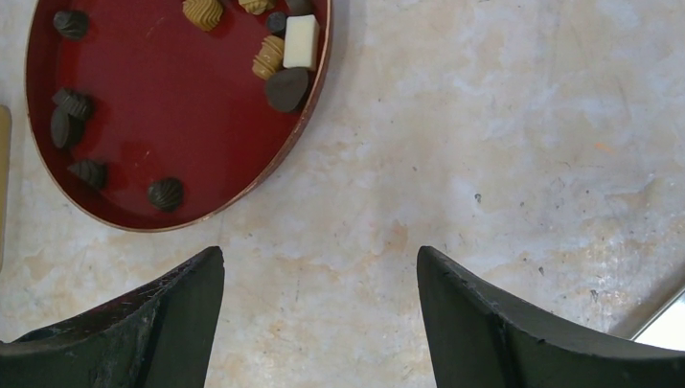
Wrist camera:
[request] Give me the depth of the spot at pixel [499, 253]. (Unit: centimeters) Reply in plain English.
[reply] The z-distance from the camera to the spot at pixel [499, 253] is 25.7 centimeters.
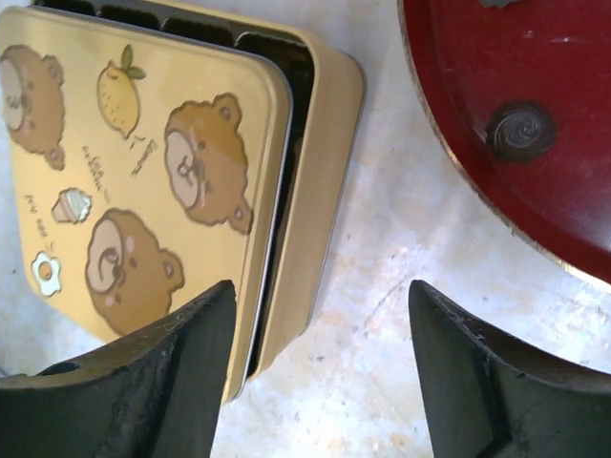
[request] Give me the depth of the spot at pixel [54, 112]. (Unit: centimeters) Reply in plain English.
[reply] The z-distance from the camera to the spot at pixel [54, 112] is 23.3 centimeters.
